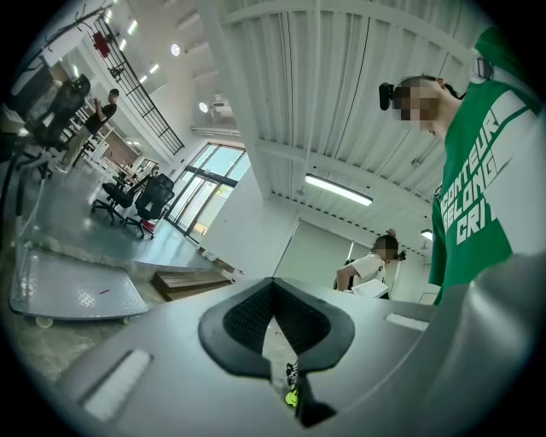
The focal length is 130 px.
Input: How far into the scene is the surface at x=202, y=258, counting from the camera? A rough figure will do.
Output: 3.3m.
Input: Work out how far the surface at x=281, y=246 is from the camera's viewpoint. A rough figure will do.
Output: 3.4m.
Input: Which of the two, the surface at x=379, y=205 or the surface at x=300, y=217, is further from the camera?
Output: The surface at x=300, y=217.
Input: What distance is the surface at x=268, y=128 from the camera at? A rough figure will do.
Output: 1.9m.
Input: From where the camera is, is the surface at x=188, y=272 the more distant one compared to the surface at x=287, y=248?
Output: No.
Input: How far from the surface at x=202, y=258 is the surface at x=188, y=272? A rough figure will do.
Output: 1.5m.
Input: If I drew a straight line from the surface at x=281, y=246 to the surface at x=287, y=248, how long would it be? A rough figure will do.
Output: 0.2m.
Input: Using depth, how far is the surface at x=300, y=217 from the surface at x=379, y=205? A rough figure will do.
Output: 2.0m.
